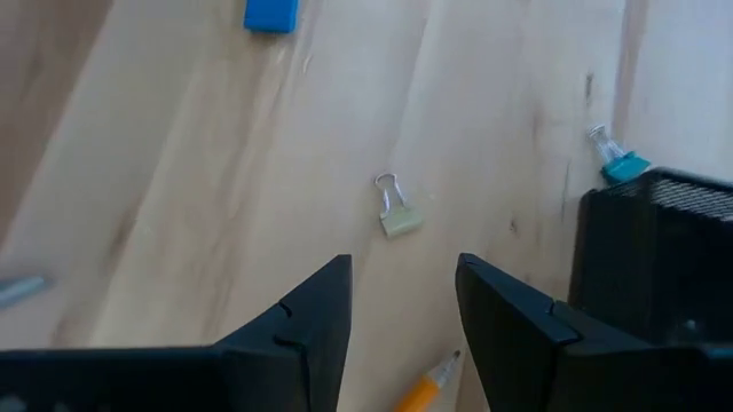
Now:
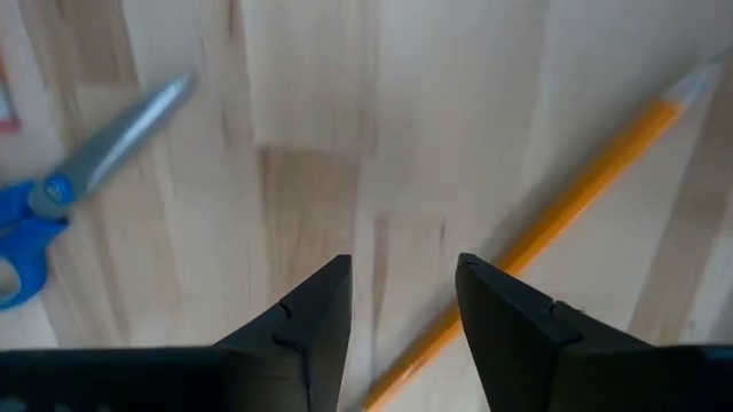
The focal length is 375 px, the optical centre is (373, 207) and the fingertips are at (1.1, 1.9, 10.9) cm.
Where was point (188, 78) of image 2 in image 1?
[42, 280]
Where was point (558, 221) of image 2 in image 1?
out of view
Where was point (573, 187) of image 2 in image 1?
out of view
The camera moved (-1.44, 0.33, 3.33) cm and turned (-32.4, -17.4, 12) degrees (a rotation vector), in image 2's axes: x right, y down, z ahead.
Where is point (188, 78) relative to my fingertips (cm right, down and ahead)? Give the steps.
Same point in image 1: (42, 280)
Lens distortion: small, but the parallax is too slight for a reliable depth
Depth ~ 12.9 cm
Right of the camera = (x - centre x) * depth / focal length = (188 - 373) * 12.9 / 375 = -6.4 cm
Down from the camera = (y - centre y) * depth / focal length = (78 - 207) * 12.9 / 375 = -4.4 cm
Offset = (right, down, depth) - fingertips = (-6.4, -4.4, 12.9) - (1.1, 1.9, 10.9) = (-7.5, -6.3, 2.0) cm
Between the fingers? no
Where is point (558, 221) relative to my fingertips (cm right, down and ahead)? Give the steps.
Same point in image 1: out of view, so can't triangulate
Depth ~ 11.7 cm
Right of the camera = (x - centre x) * depth / focal length = (558 - 373) * 11.7 / 375 = 5.8 cm
Down from the camera = (y - centre y) * depth / focal length = (221 - 207) * 11.7 / 375 = 0.4 cm
Offset = (right, down, depth) - fingertips = (5.8, 0.4, 11.7) - (1.1, 1.9, 10.9) = (4.7, -1.5, 0.8) cm
Between the fingers? maybe
